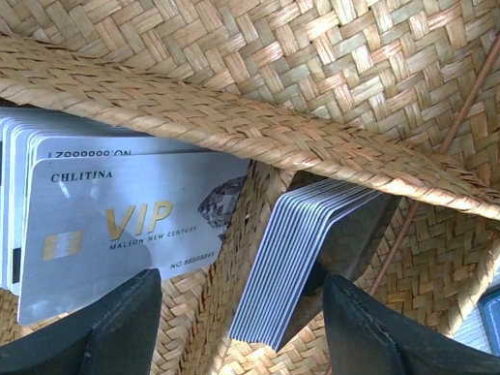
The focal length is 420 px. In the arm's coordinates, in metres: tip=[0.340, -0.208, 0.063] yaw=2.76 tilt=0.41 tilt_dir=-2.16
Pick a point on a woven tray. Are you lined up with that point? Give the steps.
Woven tray: at (365, 60)
Going straight down, the gripper lands at: (237, 277)
Offset right in the image ~ 0.053 m
Offset up in the image ~ 0.069 m
Image right, in the arm's axes = (cos(yaw), sin(yaw)) = (cos(2.76), sin(2.76)) = (-0.928, 0.372)
Image up, in the arm's axes = (-sin(yaw), cos(yaw)) = (-0.372, -0.928)
Move = offset right * image right + offset up * image up = 0.053 * (-0.928, 0.372) + 0.069 * (-0.372, -0.928) = (-0.075, -0.044) m
New position = tip + move = (0.340, -0.208) + (-0.075, -0.044) = (0.265, -0.252) m
Length of the move = sqrt((-0.075)**2 + (-0.044)**2) = 0.087 m
Lined up (within 0.02 m)? 0.087 >= 0.02, so no
